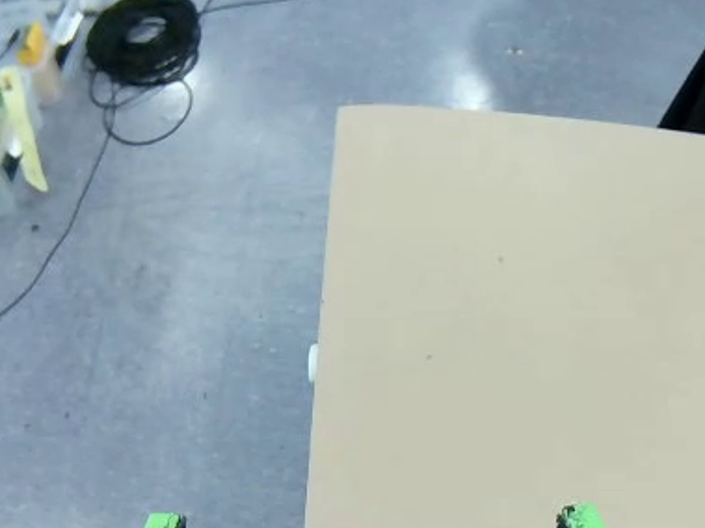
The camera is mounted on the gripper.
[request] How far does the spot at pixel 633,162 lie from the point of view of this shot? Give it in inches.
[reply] 21.6 inches.
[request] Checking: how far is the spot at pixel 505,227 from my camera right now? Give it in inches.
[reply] 20.3 inches.
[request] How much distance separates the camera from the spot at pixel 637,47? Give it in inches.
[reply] 71.5 inches.
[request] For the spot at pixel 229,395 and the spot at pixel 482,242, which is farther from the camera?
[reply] The spot at pixel 229,395.
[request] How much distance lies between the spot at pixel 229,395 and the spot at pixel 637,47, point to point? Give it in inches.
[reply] 59.1 inches.
